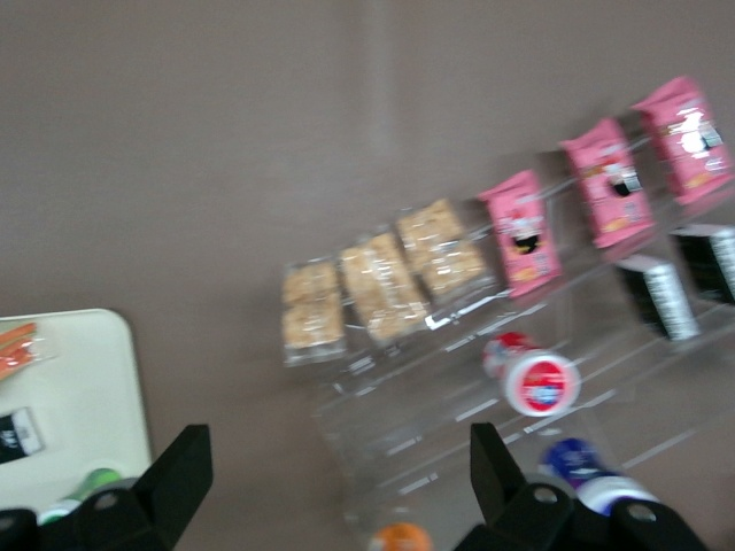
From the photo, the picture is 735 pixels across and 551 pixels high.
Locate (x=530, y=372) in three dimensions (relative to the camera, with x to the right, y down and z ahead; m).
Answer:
(0.131, 0.080, 0.367)

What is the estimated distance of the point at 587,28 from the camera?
1.639 ft

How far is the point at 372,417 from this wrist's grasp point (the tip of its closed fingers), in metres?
0.410

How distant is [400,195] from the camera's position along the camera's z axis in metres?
0.517

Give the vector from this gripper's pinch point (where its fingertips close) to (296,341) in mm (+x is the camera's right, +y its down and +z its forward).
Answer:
(-72, 17, 323)

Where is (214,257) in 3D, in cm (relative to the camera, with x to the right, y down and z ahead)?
(-18.7, -2.2, 52.1)

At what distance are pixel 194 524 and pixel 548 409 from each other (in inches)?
18.30

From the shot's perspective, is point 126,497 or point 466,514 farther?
point 466,514

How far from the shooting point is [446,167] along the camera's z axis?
0.514m

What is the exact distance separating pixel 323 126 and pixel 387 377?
0.306 meters

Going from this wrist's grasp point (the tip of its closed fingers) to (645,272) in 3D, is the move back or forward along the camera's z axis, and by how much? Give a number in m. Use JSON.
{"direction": "forward", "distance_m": 0.232}

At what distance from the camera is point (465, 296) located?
1.730 feet

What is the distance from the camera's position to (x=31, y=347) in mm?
520

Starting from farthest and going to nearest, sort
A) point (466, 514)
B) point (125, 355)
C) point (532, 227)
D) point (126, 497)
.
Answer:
point (466, 514), point (125, 355), point (532, 227), point (126, 497)

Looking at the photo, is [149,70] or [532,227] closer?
[532,227]

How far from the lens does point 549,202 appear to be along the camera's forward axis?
0.520 m

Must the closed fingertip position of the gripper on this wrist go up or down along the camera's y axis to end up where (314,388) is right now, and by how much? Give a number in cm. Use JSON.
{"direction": "down", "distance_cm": 8.4}

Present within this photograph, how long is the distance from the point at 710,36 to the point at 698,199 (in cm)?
19.6

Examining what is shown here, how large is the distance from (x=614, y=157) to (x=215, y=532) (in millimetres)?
644

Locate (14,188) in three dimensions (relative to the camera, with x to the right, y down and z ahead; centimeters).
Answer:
(-41.5, -10.1, 50.7)

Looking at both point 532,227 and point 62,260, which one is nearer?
point 532,227

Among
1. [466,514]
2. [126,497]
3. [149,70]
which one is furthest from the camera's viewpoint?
[466,514]

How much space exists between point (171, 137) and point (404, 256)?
0.300 meters

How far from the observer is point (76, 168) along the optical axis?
1.661 feet

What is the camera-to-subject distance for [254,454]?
1.801 ft

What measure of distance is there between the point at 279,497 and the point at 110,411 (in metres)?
0.234

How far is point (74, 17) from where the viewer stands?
48.8 cm
